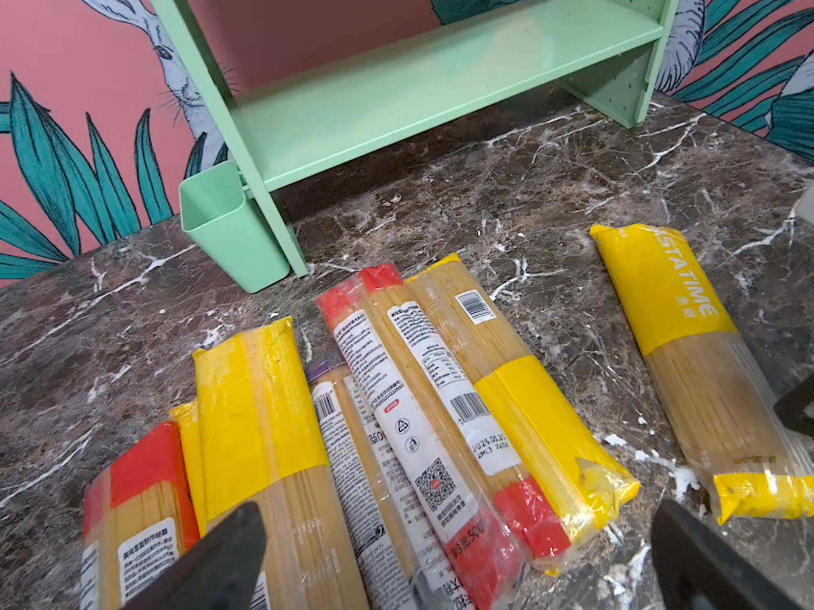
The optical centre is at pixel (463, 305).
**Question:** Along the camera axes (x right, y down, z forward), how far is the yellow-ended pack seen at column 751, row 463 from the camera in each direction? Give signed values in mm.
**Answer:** (199, 104, 263)

